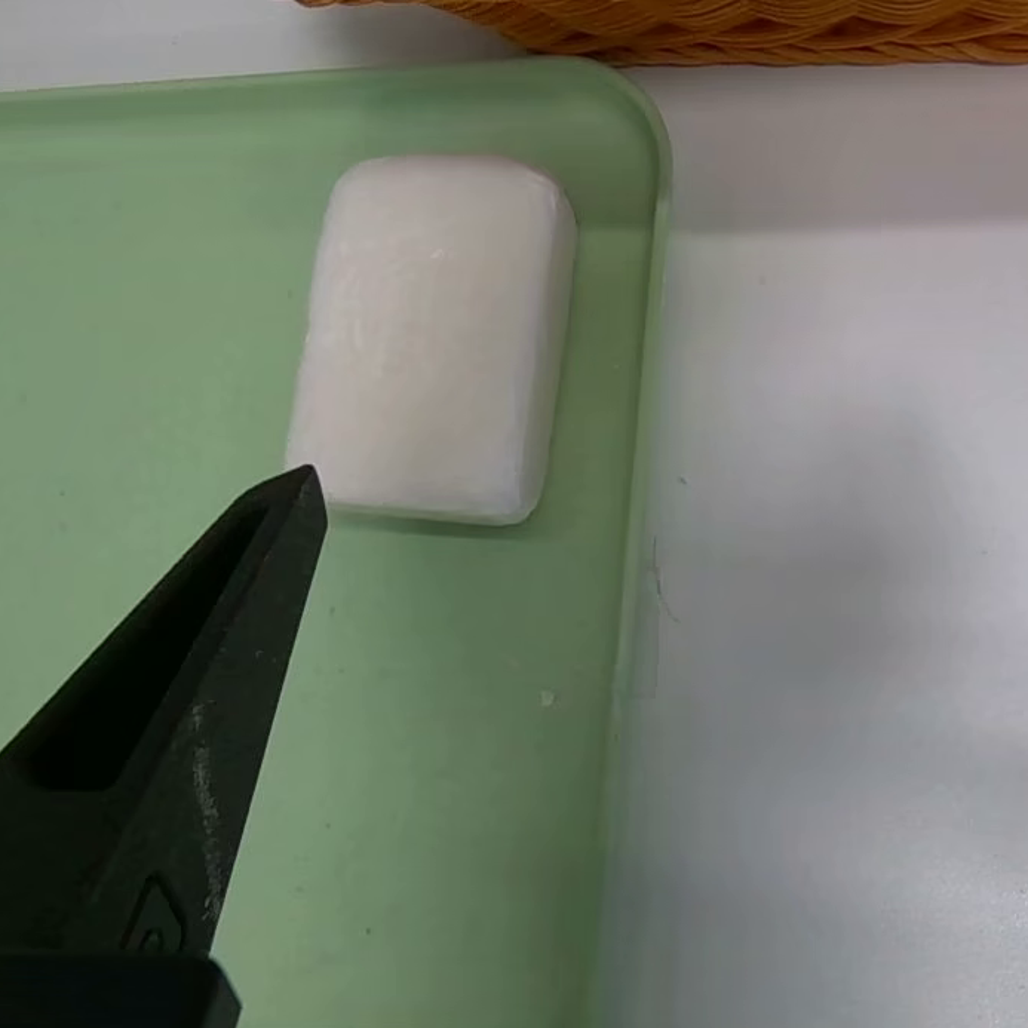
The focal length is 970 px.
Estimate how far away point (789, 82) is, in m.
0.253
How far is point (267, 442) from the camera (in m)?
0.262
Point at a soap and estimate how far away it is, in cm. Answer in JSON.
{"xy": [432, 340], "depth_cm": 21.9}
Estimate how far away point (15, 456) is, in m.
0.279
